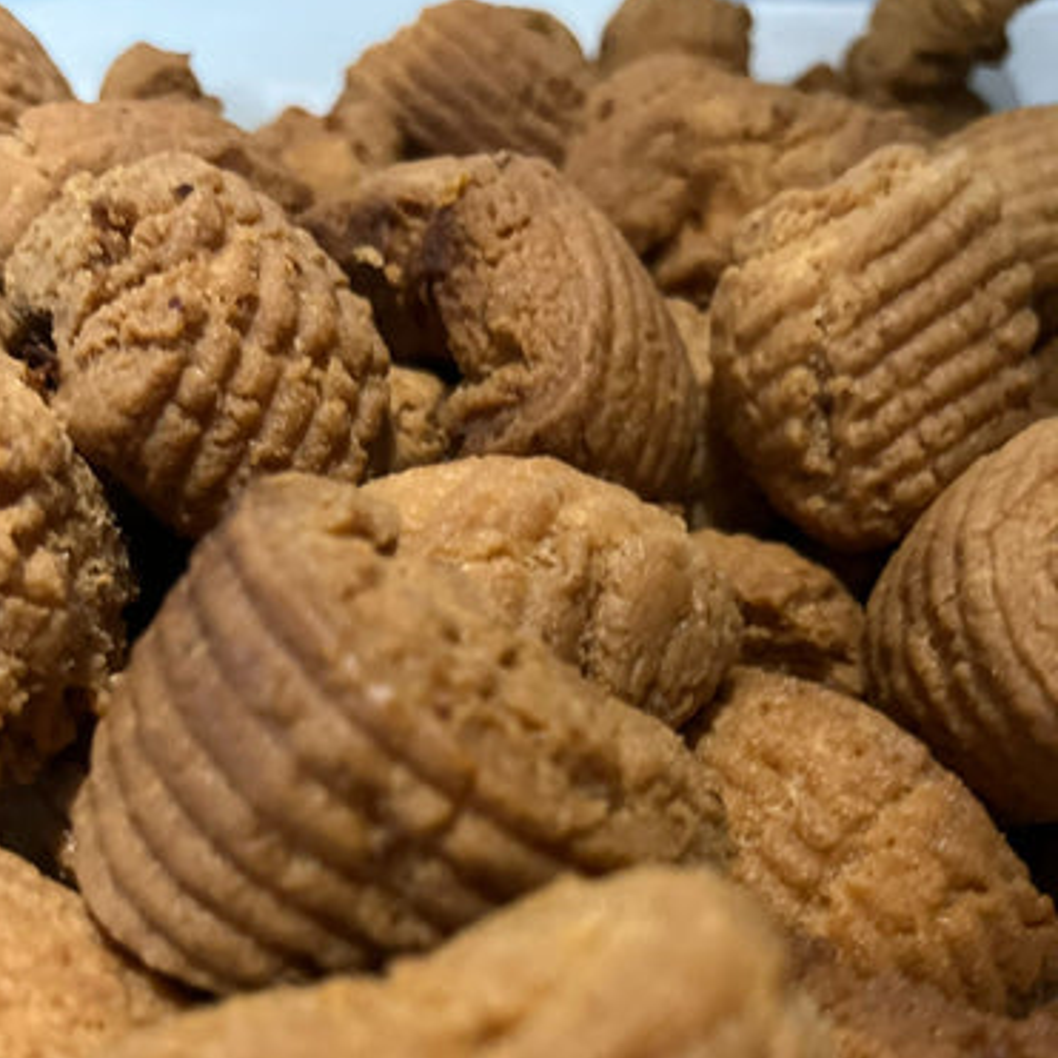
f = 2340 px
Work out how far point (41, 346) is from the camera's viewpoint.
a: 661 mm
b: 333 mm
c: 168 mm
d: 1312 mm
c
Is the pale cookie @ (874, 343) more in the foreground than the golden brown cookie @ (355, 757)?
a: Yes
b: No
b
At what distance from the camera does point (181, 449) appear?
a: 328 mm
b: 77 mm
c: 159 mm
d: 680 mm
c
Estimate the camera's range to point (369, 680).
a: 130 mm
b: 68 mm
c: 476 mm
d: 249 mm
a
Find the depth of point (252, 916).
a: 29 mm
b: 14 mm
c: 134 mm
d: 63 mm
c
How far is point (369, 680) away from the pale cookie @ (874, 343)?
a: 95 mm
b: 146 mm
c: 62 mm
c
